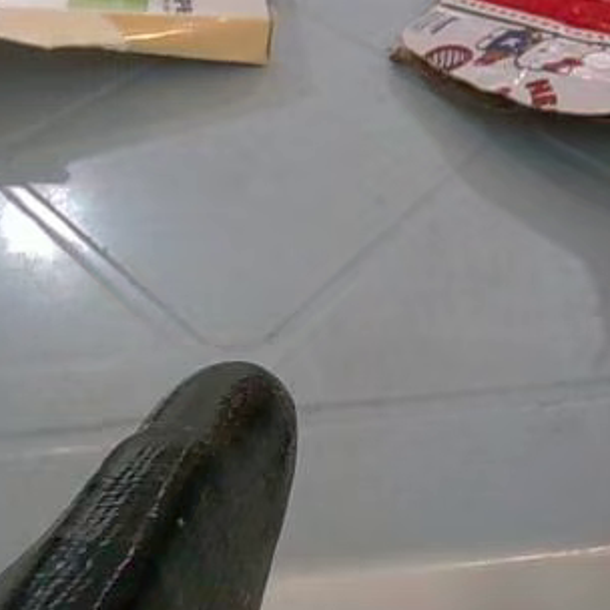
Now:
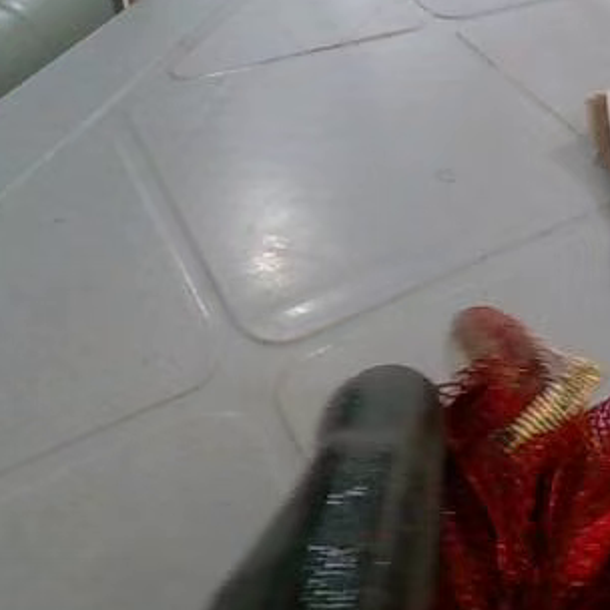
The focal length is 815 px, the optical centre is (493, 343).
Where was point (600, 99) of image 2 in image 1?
out of view
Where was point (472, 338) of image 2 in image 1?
out of view
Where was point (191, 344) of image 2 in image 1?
out of view
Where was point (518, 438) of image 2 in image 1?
out of view
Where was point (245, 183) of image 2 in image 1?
out of view
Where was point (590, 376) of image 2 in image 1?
out of view
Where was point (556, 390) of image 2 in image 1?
out of view
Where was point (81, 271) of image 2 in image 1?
out of view
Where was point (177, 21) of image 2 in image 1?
out of view
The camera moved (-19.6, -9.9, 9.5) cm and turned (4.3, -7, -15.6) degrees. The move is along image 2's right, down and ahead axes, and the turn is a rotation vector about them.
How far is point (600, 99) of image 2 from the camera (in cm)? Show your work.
Match in image 1: out of view, so can't triangulate
Depth by eye: about 22.8 cm
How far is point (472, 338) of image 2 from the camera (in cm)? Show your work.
Match in image 1: out of view, so can't triangulate
Depth by eye: about 12.4 cm
